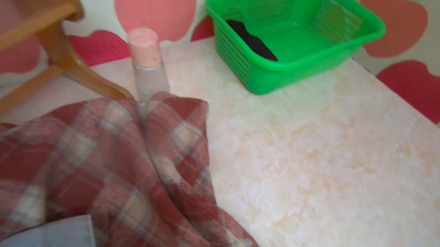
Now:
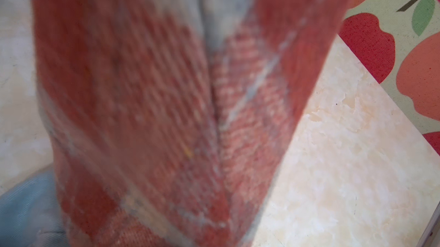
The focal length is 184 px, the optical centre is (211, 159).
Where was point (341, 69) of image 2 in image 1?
[391, 118]
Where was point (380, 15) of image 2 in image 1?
[427, 62]
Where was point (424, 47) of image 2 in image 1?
out of view
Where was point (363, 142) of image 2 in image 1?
[426, 191]
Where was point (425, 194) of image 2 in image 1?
out of view
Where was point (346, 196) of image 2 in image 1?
out of view
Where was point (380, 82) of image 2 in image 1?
[439, 122]
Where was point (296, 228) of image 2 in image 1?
out of view
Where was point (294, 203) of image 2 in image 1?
out of view
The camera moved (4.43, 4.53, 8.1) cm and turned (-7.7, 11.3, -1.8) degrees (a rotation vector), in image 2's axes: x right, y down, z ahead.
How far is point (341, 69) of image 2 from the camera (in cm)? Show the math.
In image 1: (391, 118)
Lens distortion: small, but non-square pixels can throw off triangulation
Depth by eye ≈ 39.6 cm
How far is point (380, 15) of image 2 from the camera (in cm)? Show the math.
In image 1: (427, 62)
Lens distortion: small, but non-square pixels can throw off triangulation
Depth by eye ≈ 43.2 cm
